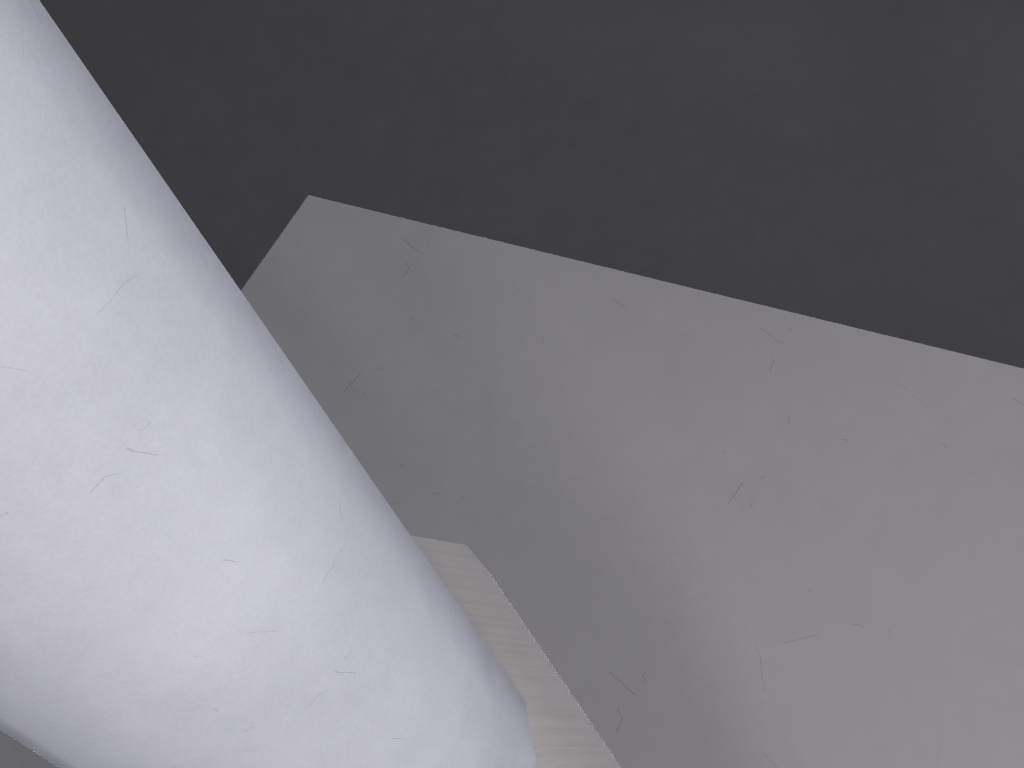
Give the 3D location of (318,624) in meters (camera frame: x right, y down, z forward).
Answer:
(-0.034, 0.042, 0.260)

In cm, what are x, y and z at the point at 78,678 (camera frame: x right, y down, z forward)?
(-6.7, 4.5, 22.9)

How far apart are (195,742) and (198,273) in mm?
86

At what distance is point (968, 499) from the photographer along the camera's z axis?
2.053ft

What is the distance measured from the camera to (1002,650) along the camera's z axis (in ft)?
1.908

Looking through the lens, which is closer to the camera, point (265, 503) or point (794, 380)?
point (265, 503)

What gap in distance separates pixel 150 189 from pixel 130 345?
0.083 ft

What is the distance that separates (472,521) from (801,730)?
0.549 feet

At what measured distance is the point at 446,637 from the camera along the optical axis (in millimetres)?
315

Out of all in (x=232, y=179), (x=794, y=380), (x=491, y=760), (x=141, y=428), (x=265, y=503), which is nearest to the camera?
(x=141, y=428)

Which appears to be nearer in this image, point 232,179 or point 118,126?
point 118,126

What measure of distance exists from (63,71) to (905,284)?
139.3 cm

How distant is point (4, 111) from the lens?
174 mm

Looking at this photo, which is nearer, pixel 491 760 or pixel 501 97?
pixel 491 760

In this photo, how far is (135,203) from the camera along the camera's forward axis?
20.3 centimetres

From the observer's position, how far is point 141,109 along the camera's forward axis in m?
1.827

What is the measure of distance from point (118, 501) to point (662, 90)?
1.583 metres

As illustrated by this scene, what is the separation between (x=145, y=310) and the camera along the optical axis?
0.203m

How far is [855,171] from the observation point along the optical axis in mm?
1614

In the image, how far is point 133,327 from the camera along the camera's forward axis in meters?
0.201

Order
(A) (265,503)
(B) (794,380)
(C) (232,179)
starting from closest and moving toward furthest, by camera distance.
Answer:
(A) (265,503), (B) (794,380), (C) (232,179)

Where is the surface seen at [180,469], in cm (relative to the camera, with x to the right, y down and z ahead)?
(-4.8, 1.2, 21.6)

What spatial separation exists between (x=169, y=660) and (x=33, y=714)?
2.5cm
